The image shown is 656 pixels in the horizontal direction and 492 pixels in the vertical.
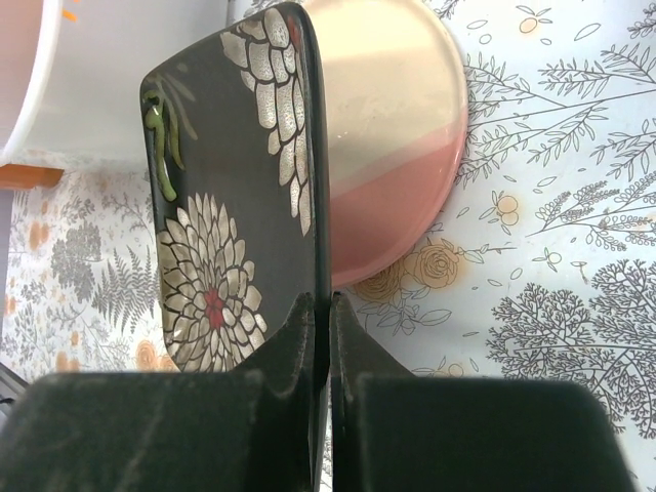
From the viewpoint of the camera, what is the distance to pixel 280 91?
14.6 cm

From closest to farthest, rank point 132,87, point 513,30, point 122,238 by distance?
1. point 513,30
2. point 132,87
3. point 122,238

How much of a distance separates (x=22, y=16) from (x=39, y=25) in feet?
0.05

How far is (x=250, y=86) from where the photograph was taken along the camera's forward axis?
0.529 feet

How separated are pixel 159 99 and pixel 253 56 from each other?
0.11 meters

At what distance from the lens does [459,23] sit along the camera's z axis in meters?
0.24

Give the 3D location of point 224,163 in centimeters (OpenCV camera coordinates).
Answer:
(-5.1, -4.3, 20.0)

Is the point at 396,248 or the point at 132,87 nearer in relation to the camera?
the point at 396,248

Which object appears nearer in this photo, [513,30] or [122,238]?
[513,30]

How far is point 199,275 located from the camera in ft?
0.84

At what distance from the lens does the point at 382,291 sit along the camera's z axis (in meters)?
0.26

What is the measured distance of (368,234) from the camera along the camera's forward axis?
0.849 feet

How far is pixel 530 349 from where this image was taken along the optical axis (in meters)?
0.21

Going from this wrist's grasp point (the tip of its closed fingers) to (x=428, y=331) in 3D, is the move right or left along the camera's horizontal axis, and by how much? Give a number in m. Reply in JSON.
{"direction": "right", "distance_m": 0.061}

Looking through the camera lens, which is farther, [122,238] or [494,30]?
[122,238]

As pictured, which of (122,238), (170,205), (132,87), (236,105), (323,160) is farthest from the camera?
(122,238)

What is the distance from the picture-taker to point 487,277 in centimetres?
22.2

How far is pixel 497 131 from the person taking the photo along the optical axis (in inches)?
8.73

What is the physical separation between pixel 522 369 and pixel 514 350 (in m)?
0.01

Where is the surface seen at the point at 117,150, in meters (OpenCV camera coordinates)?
(-0.166, -0.079, 0.314)

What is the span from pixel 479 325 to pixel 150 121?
0.755ft

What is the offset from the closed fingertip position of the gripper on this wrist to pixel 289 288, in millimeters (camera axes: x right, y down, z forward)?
(-15, -3, 21)

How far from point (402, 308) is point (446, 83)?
0.443 ft

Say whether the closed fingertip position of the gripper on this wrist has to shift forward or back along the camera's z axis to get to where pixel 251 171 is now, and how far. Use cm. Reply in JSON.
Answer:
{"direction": "forward", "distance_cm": 3.1}

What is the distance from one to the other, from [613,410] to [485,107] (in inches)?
6.56

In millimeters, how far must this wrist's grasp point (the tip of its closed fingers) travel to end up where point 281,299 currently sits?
36

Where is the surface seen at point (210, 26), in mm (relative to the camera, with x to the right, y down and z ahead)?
(-99, -189, 337)
